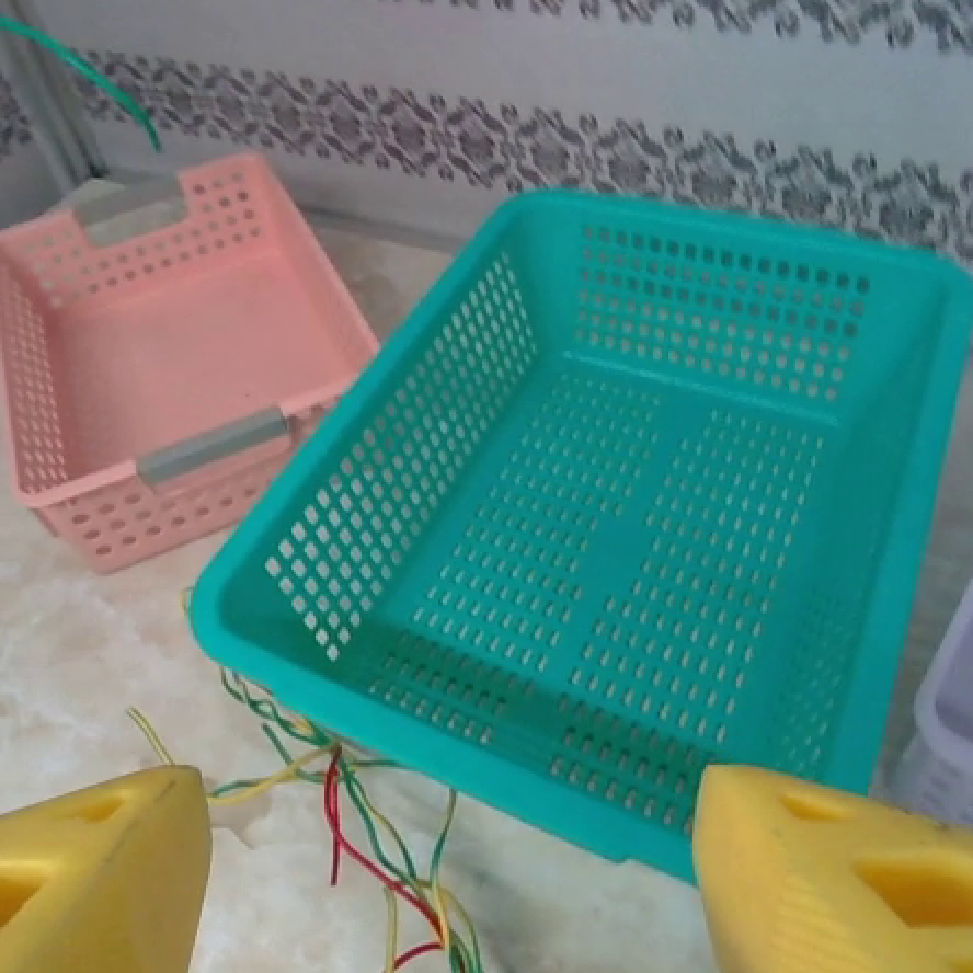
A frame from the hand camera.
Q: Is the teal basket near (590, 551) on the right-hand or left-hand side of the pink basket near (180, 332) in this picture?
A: right
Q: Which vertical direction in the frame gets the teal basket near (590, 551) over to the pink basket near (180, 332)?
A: up
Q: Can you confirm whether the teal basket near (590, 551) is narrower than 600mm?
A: yes
